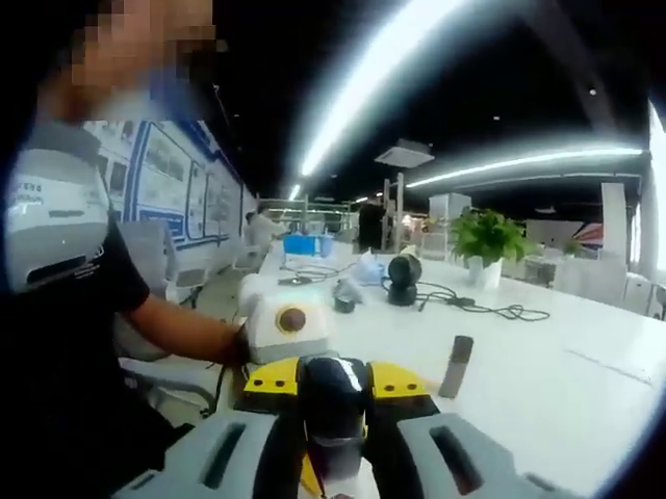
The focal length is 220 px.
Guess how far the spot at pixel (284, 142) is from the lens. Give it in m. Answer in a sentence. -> The camera depth at the spot at pixel (284, 142) is 3.77 metres.
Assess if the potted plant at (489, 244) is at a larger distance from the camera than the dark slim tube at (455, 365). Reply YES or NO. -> YES
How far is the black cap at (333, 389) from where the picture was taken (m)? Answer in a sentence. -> Measured from the camera, the black cap at (333, 389) is 0.08 metres away.
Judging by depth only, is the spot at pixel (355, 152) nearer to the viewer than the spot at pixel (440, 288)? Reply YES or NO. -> NO
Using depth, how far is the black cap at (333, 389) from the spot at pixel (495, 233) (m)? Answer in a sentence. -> The vector from the black cap at (333, 389) to the spot at pixel (495, 233) has a length of 0.82 metres.
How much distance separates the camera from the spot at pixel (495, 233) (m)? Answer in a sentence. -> The range from the camera to the spot at pixel (495, 233) is 0.66 metres.
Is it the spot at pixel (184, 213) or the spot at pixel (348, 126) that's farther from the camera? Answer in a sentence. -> Of the spot at pixel (184, 213) and the spot at pixel (348, 126), the more distant from the viewpoint is the spot at pixel (348, 126).
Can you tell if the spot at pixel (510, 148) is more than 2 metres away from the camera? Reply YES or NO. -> YES
